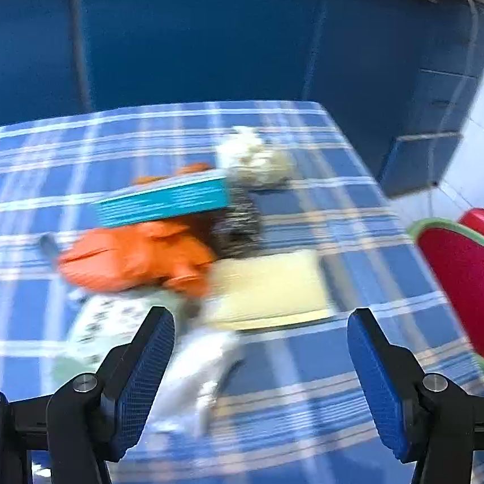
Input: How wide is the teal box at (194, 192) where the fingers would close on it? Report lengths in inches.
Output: approximately 0.9 inches
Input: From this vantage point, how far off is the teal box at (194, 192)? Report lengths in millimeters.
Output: approximately 214 millimeters
